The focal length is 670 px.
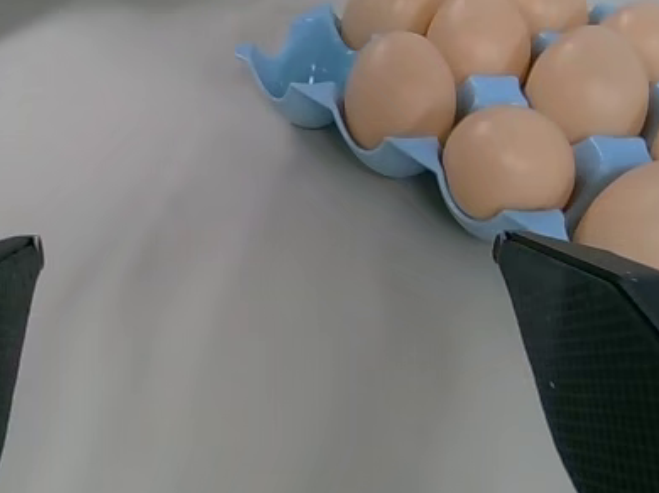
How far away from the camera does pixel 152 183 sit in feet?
0.830

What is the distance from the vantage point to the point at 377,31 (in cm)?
28.2

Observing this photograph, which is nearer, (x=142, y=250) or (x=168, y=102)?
(x=142, y=250)

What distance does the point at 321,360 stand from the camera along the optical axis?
0.681 feet

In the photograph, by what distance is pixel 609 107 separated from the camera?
9.51 inches

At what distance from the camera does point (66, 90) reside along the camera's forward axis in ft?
0.949

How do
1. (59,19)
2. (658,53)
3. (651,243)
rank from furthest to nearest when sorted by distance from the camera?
(59,19) > (658,53) > (651,243)

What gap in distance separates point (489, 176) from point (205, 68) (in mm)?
154

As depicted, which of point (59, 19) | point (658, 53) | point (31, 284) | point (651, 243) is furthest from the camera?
point (59, 19)

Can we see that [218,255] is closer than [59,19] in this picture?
Yes

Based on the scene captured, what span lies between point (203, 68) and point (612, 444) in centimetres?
26.8

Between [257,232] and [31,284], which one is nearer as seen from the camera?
[31,284]

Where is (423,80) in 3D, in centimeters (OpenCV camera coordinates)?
(3.3, -6.0, 24.0)

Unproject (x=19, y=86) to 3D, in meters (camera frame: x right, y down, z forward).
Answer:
(-0.143, -0.074, 0.289)

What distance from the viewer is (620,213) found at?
0.209m

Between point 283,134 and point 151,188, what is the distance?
62 millimetres

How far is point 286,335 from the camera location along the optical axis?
213mm

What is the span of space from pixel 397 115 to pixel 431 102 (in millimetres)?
13

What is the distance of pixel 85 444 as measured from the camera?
18.2 centimetres

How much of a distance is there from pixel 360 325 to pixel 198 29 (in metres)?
0.194

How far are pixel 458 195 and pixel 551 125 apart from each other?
3.7 cm

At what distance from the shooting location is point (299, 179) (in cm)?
26.2

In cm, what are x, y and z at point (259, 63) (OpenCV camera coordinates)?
(-2.9, -7.6, 27.0)
